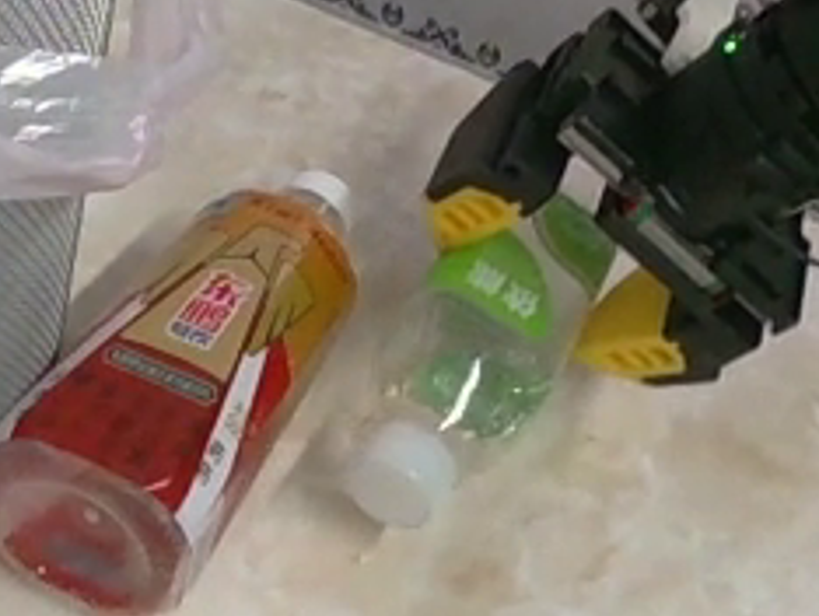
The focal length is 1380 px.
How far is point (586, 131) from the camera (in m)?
0.420
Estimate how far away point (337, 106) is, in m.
0.636
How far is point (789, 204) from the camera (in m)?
0.415
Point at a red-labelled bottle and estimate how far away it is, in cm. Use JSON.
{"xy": [117, 481], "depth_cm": 37.4}
